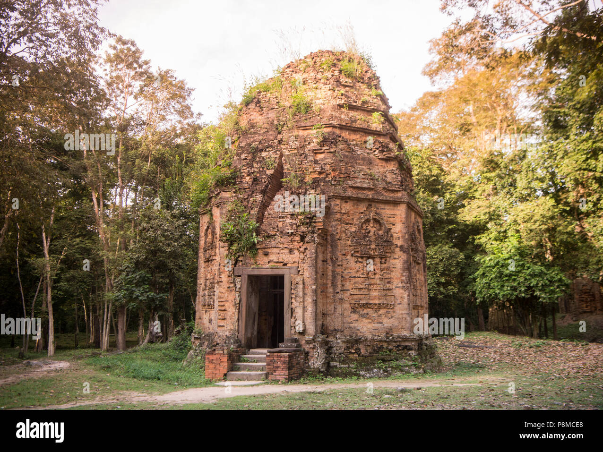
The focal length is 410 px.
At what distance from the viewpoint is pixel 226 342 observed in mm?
12498

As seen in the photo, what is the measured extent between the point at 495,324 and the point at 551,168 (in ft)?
39.6

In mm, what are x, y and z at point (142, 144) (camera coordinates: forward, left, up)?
(24502, 9476, 4832)

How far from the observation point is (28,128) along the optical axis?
13.9 meters

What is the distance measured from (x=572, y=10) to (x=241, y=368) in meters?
11.8

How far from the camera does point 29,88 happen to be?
11.3 meters

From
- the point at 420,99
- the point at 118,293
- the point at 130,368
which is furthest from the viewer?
the point at 420,99

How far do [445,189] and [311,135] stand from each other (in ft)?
54.5

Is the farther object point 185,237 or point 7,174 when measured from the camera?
point 185,237

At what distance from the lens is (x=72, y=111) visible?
12202mm

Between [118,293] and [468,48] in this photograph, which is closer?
[468,48]

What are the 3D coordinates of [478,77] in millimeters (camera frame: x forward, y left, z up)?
(22826, -9780, 8184)

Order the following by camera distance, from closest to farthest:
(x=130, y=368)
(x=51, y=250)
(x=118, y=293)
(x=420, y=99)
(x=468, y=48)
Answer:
(x=468, y=48) → (x=130, y=368) → (x=118, y=293) → (x=51, y=250) → (x=420, y=99)

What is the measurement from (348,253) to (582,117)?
38.8 ft

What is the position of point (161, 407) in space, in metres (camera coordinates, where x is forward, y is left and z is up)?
(7.53, 2.55, -3.31)

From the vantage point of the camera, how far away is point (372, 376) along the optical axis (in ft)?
38.3

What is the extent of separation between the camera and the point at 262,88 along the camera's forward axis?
15141mm

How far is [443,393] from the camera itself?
28.4 ft

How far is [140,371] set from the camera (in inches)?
490

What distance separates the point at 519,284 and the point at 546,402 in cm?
1412

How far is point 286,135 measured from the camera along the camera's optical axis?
13990 mm

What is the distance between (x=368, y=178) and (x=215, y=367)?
24.1ft

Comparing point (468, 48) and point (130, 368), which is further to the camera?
point (130, 368)
